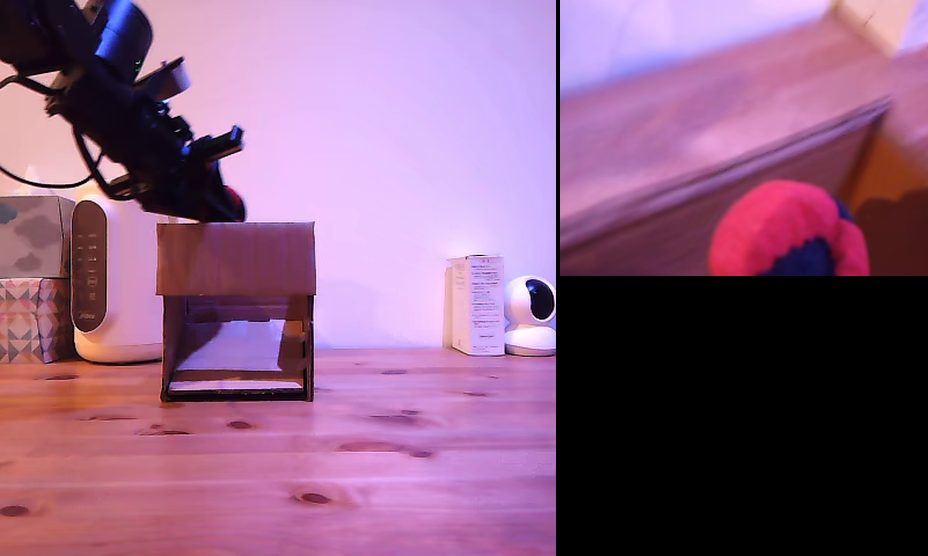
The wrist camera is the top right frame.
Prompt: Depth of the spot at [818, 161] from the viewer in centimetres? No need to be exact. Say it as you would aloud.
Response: twenty-one centimetres

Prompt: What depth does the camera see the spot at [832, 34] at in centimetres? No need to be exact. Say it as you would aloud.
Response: fifty-four centimetres

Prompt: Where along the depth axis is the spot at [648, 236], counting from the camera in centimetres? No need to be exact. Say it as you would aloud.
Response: eighteen centimetres

